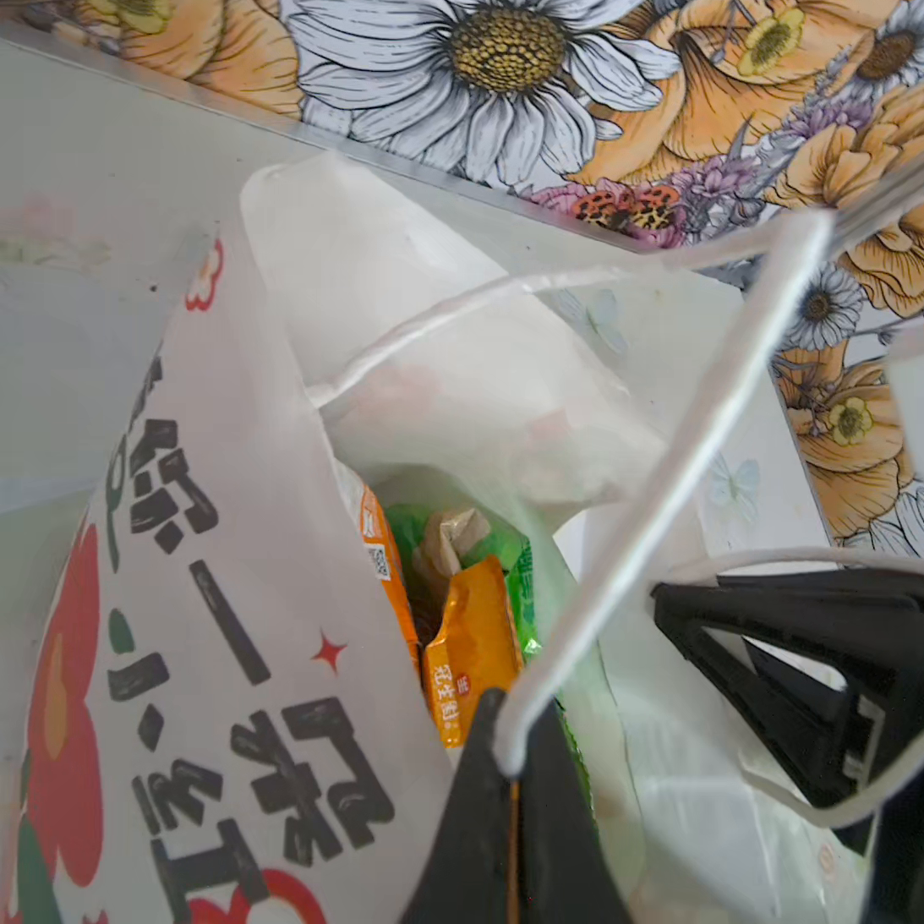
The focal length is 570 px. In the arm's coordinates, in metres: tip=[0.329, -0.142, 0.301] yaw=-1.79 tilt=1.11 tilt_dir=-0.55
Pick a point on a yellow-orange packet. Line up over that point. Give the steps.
Yellow-orange packet: pixel (472, 658)
Spot straight below the gripper: (216, 760)
Offset right in the picture ≈ 0.045 m
Offset up in the picture ≈ 0.025 m
Picture right, in the arm's axes = (cos(yaw), sin(yaw)) = (cos(-1.79), sin(-1.79)) = (-0.217, -0.976)
Picture up, in the arm's axes = (-sin(yaw), cos(yaw)) = (0.976, -0.217)
Move = offset right × picture right + offset up × picture up = 0.045 × (-0.217, -0.976) + 0.025 × (0.976, -0.217) = (0.015, -0.049) m
Target = tip + move = (0.329, -0.142) + (0.015, -0.049) = (0.344, -0.191) m
Distance to move = √(0.015² + (-0.049)²) = 0.051 m
Lined up before the move (within 0.02 m)? 0.051 ≥ 0.02, so no
